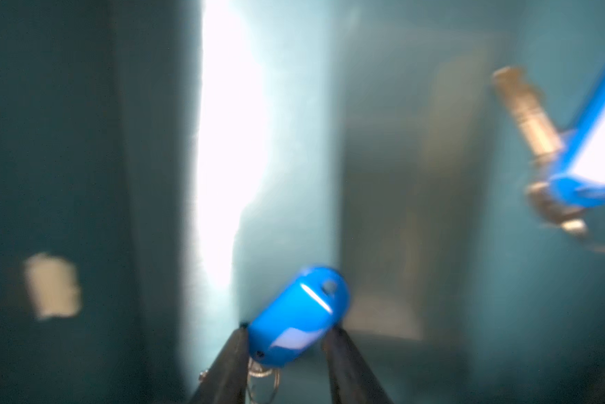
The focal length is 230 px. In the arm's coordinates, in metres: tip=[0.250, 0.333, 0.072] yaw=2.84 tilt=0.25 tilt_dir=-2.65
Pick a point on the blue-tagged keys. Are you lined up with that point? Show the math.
Blue-tagged keys: at (297, 312)
Spot straight below the gripper: (289, 338)
Gap right in the picture: about 0.002 m
Gap up in the picture: about 0.018 m
Picture right, in the arm's axes = (cos(yaw), sin(yaw)) = (cos(2.84), sin(2.84)) = (-0.955, 0.297)
Picture up, in the arm's axes = (-sin(yaw), cos(yaw)) = (-0.297, -0.955)
Move = gap right * picture right + gap up * picture up = 0.002 * (-0.955, 0.297) + 0.018 * (-0.297, -0.955) = (-0.007, -0.017) m
Target = tip + move = (0.250, 0.333) + (-0.007, -0.017) = (0.243, 0.316) m
Distance to move = sqrt((-0.007)^2 + (-0.017)^2) = 0.018 m
Lined up (within 0.02 m)? 0.018 < 0.02, so yes
